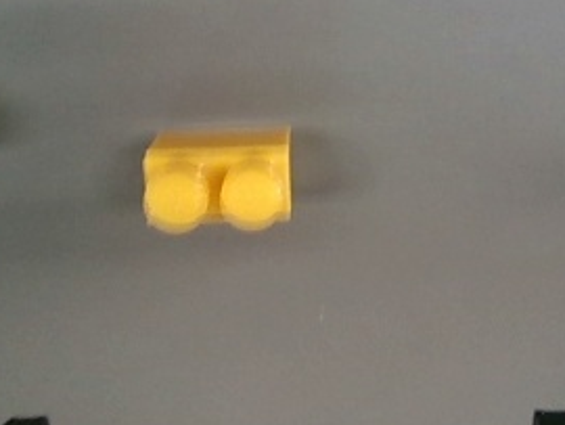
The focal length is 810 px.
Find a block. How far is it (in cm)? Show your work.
Pixel: (218, 183)
Opposite edges: (142, 182), (291, 178)
Size in the image = √((291 − 142)² + (182 − 178)²) = 149 px
Physical size ≈ 6.3 cm
Distance from the camera = focal length × physical size ÷ size in the image = 810 × 6.3 ÷ 149 = 34.2 cm
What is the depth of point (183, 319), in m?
0.405
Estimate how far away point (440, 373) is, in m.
0.423
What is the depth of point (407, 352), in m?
0.418
